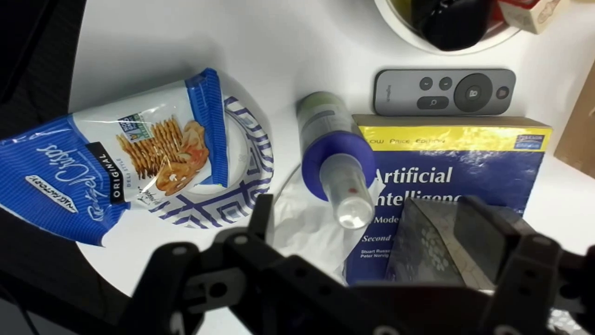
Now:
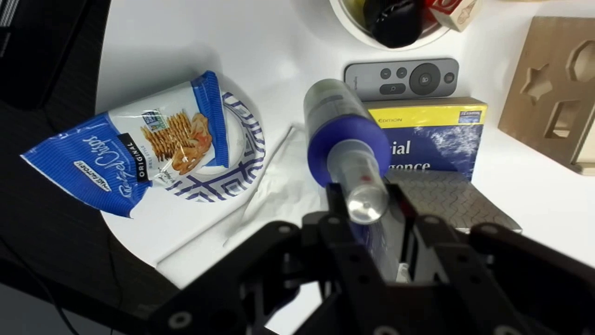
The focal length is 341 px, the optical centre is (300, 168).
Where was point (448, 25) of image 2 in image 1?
[520, 25]
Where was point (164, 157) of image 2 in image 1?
[147, 174]
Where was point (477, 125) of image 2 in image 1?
[537, 152]
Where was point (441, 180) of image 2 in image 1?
hidden
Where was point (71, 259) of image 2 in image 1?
[54, 266]
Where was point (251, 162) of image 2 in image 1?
[255, 183]
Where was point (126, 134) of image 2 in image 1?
[97, 143]
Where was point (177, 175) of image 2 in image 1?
[162, 196]
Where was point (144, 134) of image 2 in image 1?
[121, 145]
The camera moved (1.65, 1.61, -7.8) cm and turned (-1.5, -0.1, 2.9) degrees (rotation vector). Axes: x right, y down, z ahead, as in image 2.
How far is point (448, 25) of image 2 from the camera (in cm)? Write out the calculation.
Same point in image 1: (520, 25)
Lens distortion: small
With the camera's turn undone = (520, 25) rotated by (1.5, 0.1, -2.9) degrees = (516, 3)
Parallax in x = 516 - 448 = 68 px
Pixels from centre = 516 - 300 = 216 px
Depth = (focal length · move right - pixels from centre · move ahead) / parallax = (341 · 1.65 - 216 · (-7.8)) / 68 = (562.65 - (-1684.8)) / 68 = 2247.45 / 68 = 33.1 cm
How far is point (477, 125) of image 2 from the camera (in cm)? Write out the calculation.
Same point in image 1: (537, 152)
Lens distortion: small
With the camera's turn undone = (537, 152) rotated by (1.5, 0.1, -2.9) degrees = (537, 131)
Parallax in x = 537 - 477 = 60 px
Pixels from centre = 537 - 300 = 237 px
Depth = (focal length · move right - pixels from centre · move ahead) / parallax = (341 · 1.65 - 237 · (-7.8)) / 60 = (562.65 - (-1848.6)) / 60 = 2411.25 / 60 = 40.2 cm
